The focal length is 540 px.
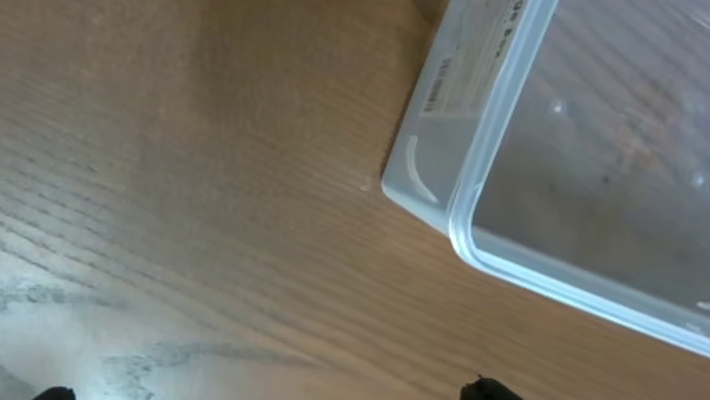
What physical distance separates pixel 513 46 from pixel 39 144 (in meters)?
0.202

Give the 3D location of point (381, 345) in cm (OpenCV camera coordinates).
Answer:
(1.4, 8.3, 31.0)

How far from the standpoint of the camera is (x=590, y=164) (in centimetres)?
33.9

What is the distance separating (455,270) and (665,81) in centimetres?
17.1

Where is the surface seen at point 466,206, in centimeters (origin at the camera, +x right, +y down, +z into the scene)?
(3.8, 0.2, 19.6)

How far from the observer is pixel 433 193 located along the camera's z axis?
0.734 feet

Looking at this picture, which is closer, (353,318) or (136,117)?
(136,117)

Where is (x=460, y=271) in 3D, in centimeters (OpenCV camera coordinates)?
(5.9, 4.2, 32.0)

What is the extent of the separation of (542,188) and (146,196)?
22.2 cm

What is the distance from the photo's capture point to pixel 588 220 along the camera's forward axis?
34.6 centimetres

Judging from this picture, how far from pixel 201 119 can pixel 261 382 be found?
143 mm

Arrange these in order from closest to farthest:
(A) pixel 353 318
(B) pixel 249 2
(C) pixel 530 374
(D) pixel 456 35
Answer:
(B) pixel 249 2
(D) pixel 456 35
(A) pixel 353 318
(C) pixel 530 374

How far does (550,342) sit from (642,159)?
0.125 m

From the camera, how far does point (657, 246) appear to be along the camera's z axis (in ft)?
1.210

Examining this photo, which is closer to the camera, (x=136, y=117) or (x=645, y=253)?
(x=136, y=117)

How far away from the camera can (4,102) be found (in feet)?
0.729

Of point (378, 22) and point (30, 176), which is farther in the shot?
point (378, 22)

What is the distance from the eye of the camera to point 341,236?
0.290m

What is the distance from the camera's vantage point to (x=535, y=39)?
0.658ft

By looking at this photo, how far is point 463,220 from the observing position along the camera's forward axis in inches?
7.75

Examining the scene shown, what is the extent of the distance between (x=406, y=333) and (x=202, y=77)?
0.180 metres

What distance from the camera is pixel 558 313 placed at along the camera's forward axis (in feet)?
1.150

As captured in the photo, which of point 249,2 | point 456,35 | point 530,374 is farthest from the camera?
point 530,374
